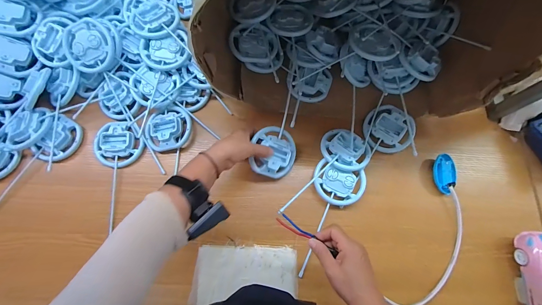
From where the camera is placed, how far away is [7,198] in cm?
57.9

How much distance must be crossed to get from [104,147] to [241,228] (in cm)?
34.4

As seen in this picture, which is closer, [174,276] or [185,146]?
[174,276]

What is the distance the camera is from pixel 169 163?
24.05 inches

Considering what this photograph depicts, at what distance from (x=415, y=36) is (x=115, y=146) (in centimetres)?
69.2

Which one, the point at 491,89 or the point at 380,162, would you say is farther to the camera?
the point at 380,162

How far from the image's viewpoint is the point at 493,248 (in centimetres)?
52.8

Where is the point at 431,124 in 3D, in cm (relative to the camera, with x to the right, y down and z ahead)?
(35.6, -6.3, 59.4)

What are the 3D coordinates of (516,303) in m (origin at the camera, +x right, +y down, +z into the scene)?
(0.453, 0.278, 0.492)

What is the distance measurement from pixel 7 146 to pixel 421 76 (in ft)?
2.962

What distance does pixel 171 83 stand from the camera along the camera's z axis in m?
0.597

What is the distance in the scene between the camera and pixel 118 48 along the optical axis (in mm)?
585

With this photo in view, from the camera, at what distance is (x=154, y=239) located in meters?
0.353

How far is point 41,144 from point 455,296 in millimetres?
896

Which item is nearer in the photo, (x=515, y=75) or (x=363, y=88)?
(x=515, y=75)

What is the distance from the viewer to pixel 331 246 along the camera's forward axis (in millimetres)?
411

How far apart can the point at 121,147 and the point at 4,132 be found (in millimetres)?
263

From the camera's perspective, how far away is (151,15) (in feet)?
1.900

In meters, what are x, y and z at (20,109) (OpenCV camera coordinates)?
(-0.558, -0.096, 0.595)

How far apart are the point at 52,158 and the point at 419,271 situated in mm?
778

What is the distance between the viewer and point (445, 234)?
21.15 inches
